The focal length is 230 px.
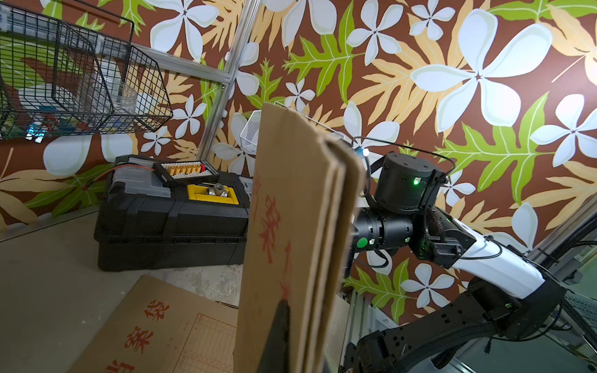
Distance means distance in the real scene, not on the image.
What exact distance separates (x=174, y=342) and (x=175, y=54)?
0.629 metres

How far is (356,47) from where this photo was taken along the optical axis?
647 millimetres

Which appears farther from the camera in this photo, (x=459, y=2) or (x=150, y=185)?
(x=459, y=2)

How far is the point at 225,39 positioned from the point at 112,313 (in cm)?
72.4

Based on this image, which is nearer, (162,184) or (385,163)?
(385,163)

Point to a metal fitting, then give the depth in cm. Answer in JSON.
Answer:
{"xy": [216, 192], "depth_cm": 57.4}

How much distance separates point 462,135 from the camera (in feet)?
1.987

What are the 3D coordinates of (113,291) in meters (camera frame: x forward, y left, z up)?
(0.466, 0.376, -0.198)

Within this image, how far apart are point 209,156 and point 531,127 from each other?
98.7 centimetres

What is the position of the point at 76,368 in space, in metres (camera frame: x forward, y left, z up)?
(0.359, 0.346, -0.264)

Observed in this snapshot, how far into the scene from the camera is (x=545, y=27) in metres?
0.506

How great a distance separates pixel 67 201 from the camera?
1.825 feet

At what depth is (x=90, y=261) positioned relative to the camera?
490 millimetres

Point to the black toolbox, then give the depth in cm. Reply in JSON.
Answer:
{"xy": [169, 222], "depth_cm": 47.5}

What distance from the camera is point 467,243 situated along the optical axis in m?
0.315

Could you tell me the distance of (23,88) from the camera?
1.266 ft

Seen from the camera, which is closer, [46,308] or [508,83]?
[46,308]

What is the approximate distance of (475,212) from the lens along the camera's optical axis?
0.638 m

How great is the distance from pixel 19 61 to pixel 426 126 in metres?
0.841
